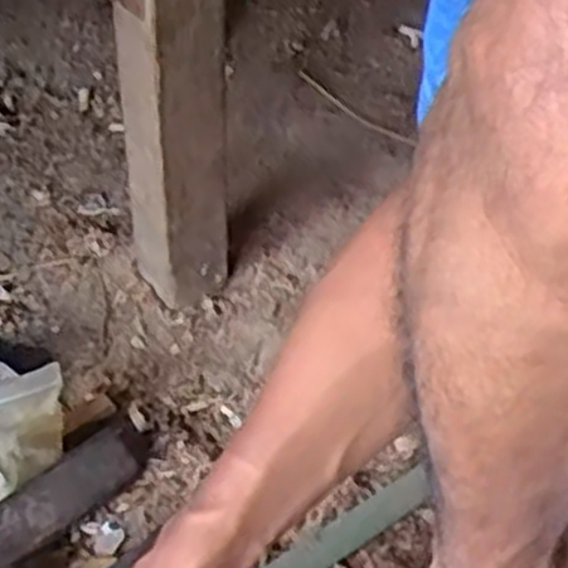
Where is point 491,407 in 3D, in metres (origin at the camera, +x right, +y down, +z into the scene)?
(0.055, 0.032, 0.254)

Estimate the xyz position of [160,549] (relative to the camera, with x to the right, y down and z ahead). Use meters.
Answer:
(-0.055, 0.118, 0.434)

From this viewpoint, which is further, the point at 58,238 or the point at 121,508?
the point at 58,238

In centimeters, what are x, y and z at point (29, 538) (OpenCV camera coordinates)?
(-15.0, 15.0, 57.5)

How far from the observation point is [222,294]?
73.9 cm

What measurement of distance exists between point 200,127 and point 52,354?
211 millimetres

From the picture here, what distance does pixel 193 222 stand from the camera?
675 millimetres

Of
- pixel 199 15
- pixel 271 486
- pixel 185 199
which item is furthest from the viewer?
pixel 185 199

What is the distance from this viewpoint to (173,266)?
69.0 cm

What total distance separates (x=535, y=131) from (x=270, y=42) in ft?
2.774

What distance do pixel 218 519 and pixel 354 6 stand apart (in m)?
0.759

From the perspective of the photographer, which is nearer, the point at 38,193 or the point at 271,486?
the point at 271,486

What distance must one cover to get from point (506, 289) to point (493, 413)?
0.051m

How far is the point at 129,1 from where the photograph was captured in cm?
54.5

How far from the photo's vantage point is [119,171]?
856mm

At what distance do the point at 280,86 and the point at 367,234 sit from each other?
52.8cm

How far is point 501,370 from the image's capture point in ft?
0.787

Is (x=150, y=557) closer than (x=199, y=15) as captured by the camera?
Yes

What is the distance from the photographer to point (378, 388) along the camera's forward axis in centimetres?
43.9

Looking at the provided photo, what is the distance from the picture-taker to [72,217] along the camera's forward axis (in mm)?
805

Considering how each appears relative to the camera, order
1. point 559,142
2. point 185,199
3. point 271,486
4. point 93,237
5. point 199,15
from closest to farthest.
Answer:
point 559,142, point 271,486, point 199,15, point 185,199, point 93,237

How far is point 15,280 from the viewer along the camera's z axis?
75.8 centimetres
